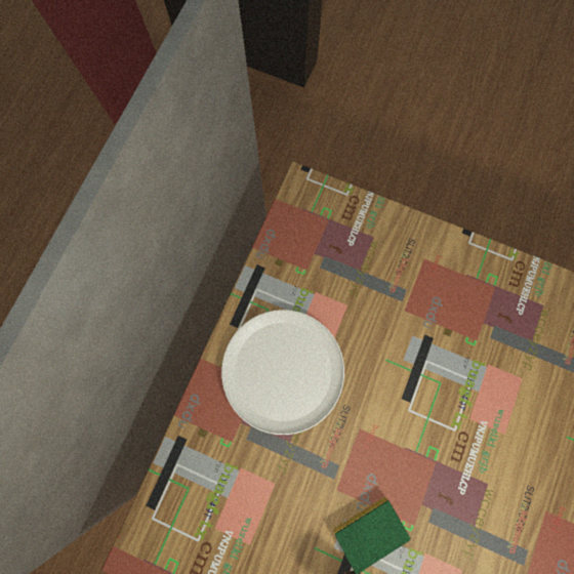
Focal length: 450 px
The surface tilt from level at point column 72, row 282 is 90°.
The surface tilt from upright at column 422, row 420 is 90°.
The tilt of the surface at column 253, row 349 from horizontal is 0°.
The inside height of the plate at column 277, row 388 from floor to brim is 1.6 centimetres.
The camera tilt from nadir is 12°.
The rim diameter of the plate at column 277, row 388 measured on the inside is 23.2 centimetres.
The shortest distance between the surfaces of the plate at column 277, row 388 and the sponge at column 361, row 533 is 17.4 centimetres.
